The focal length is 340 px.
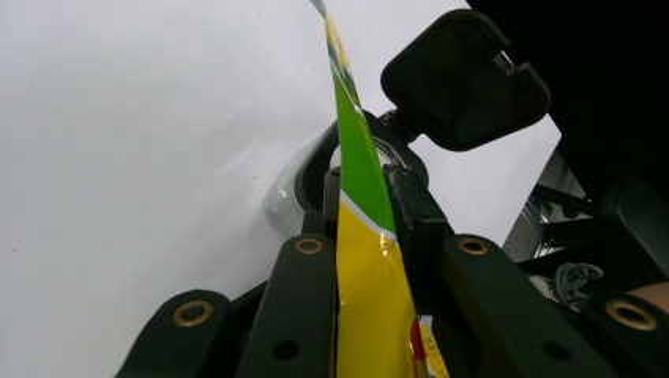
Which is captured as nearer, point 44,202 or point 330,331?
point 330,331

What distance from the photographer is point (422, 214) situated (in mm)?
86

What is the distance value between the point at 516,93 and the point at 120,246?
240mm

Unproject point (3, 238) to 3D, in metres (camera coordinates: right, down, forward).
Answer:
(-0.180, 0.027, 0.186)

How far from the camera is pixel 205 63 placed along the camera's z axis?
0.841 feet

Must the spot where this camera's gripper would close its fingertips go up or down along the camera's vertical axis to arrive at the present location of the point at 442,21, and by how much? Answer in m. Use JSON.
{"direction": "up", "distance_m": 0.081}

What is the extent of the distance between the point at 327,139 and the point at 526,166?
31.0cm

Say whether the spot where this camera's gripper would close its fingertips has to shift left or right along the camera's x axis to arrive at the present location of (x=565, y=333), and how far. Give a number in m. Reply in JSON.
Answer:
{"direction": "right", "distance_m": 0.026}

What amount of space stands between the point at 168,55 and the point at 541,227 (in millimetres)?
1515

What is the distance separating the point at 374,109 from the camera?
321mm

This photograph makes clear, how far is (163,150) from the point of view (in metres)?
0.231

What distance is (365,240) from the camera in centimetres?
8.0

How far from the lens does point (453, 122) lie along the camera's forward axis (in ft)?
0.655

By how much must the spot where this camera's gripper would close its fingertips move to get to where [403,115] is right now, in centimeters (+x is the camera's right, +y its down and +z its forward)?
(3.3, -4.8, 10.3)

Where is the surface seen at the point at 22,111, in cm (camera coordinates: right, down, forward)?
(-18.4, -4.6, 20.1)

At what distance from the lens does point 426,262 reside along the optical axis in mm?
85

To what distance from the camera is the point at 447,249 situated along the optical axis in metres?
0.076

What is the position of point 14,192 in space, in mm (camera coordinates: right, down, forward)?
(-180, 2, 191)

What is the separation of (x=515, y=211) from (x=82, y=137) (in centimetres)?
40.1

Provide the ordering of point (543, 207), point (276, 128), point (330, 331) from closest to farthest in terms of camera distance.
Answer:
1. point (330, 331)
2. point (276, 128)
3. point (543, 207)

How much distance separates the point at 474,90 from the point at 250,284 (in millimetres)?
188

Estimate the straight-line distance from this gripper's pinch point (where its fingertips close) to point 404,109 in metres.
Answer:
0.116

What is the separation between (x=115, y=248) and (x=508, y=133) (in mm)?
239

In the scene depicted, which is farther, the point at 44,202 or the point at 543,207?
the point at 543,207

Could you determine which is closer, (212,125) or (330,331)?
(330,331)

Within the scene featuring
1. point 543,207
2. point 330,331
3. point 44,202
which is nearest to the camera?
point 330,331

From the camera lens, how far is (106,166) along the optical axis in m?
0.214
